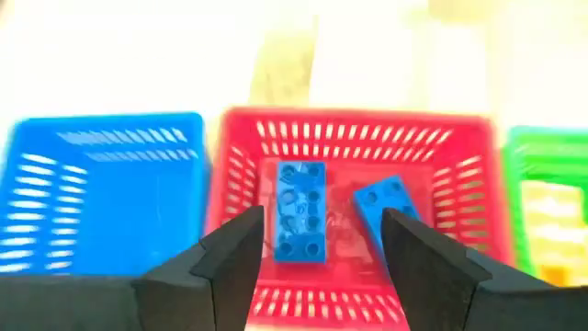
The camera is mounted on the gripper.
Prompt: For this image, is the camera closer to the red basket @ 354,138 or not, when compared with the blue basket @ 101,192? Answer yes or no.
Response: Yes.

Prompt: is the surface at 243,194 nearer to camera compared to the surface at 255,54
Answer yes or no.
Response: Yes.

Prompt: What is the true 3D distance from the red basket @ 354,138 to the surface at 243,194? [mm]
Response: 79

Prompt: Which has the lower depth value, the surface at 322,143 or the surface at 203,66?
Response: surface at 322,143

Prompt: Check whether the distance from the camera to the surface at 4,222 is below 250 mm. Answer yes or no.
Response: Yes.

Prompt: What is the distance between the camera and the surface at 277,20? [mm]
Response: 254

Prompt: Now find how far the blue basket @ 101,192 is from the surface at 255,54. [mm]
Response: 160

